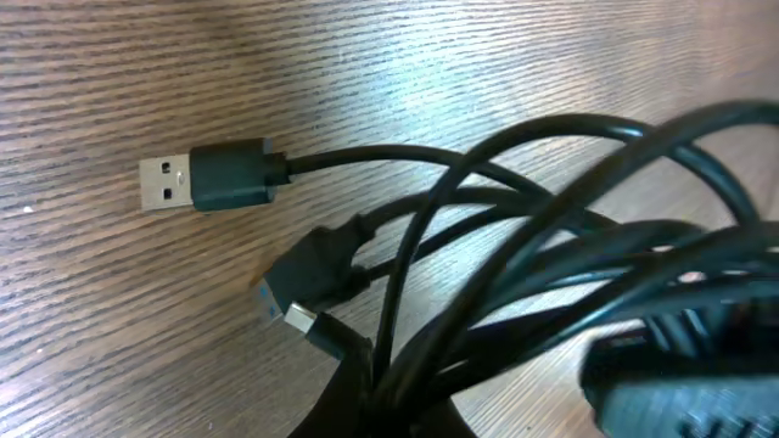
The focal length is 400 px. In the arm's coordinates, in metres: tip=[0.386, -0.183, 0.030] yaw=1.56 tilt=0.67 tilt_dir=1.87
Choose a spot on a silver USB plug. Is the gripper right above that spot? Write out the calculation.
Silver USB plug: pixel (166, 194)
Where the gripper would land: (317, 302)
Error right in the picture ~ -0.036 m
Error up in the picture ~ 0.038 m
Picture right, in the arm's axes = (cos(yaw), sin(yaw)) = (cos(1.56), sin(1.56)) = (0.011, 1.000)
Picture up, in the arm's axes = (-sin(yaw), cos(yaw)) = (-1.000, 0.011)
Move = error right * picture right + error up * picture up = -0.036 * (0.011, 1.000) + 0.038 * (-1.000, 0.011) = (-0.038, -0.036) m
Goal = tip + move = (0.386, -0.183) + (-0.038, -0.036) = (0.348, -0.219) m
Length of the move = sqrt((-0.038)**2 + (-0.036)**2) = 0.052 m
Lined up (within 0.02 m)? 0.052 >= 0.02, so no
